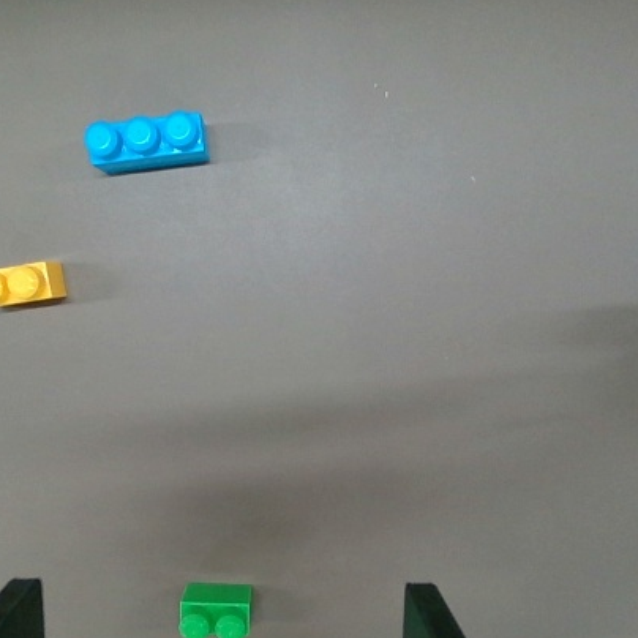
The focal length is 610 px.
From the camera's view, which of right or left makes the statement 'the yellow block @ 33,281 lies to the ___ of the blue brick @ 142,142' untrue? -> right
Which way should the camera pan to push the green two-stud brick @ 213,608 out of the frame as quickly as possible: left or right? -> right
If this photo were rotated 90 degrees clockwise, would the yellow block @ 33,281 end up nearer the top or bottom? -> top
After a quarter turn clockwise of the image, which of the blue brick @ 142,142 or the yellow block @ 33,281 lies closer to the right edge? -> the blue brick
